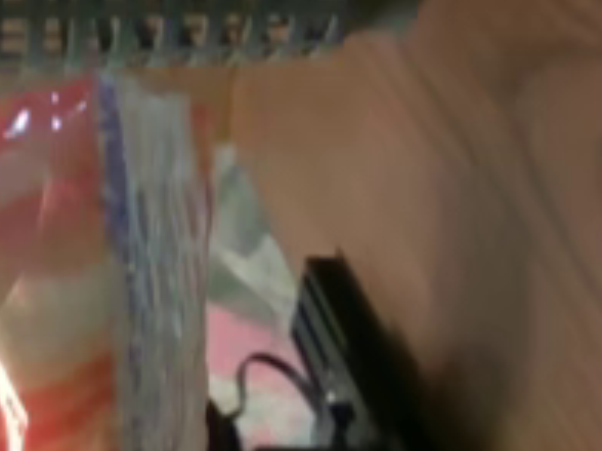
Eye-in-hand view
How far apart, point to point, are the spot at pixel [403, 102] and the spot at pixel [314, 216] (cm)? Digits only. 15.8
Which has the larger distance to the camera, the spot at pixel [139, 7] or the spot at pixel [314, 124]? spot at pixel [314, 124]
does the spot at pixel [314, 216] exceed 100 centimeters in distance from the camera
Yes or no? No.
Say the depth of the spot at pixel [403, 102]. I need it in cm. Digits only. 57.3
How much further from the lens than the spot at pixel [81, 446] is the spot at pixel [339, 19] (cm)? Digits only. 46.5
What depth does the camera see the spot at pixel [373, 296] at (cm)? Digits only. 60.2
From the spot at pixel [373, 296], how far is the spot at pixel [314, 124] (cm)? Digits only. 16.8
